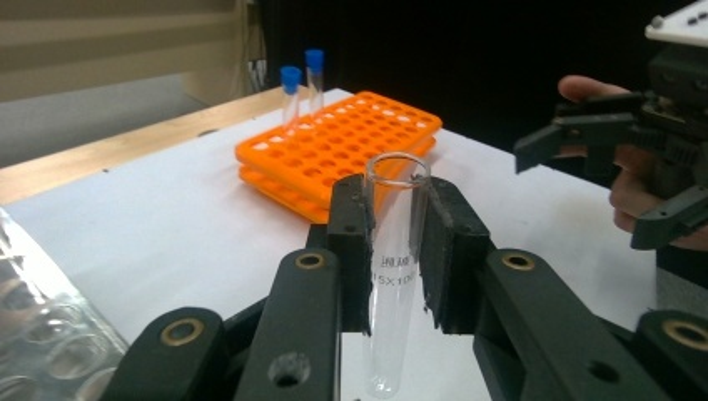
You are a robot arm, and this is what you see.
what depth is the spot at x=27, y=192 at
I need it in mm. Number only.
355
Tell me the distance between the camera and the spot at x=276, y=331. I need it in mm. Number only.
55
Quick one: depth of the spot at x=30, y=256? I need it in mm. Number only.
183
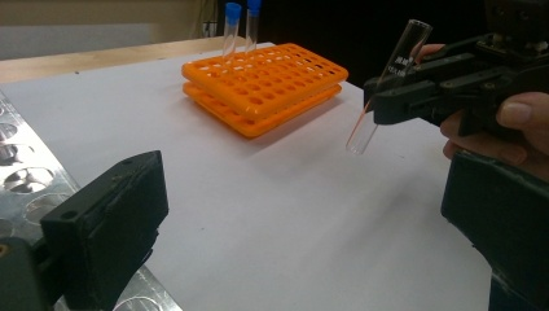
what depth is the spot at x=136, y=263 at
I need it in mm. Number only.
73
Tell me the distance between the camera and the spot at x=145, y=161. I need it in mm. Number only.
79
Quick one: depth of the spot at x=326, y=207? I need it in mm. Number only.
276
